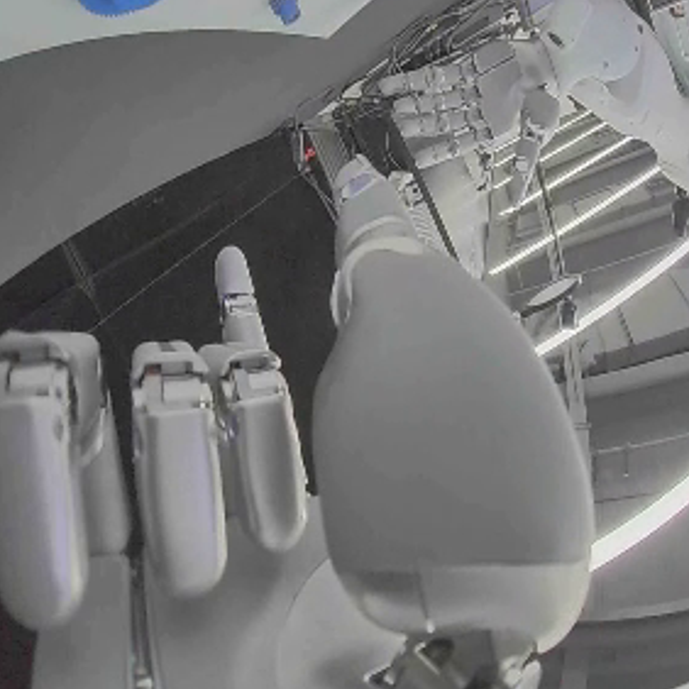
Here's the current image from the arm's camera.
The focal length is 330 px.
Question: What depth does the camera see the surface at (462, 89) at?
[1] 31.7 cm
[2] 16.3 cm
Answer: 1

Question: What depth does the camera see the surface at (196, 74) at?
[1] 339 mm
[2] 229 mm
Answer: 2

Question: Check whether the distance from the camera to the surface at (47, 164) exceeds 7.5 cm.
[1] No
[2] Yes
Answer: 2

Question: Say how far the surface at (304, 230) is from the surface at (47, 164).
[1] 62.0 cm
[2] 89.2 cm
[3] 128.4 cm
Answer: 2

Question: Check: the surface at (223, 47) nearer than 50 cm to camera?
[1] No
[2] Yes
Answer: 2

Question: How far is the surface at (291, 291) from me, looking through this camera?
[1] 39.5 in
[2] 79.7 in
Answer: 1

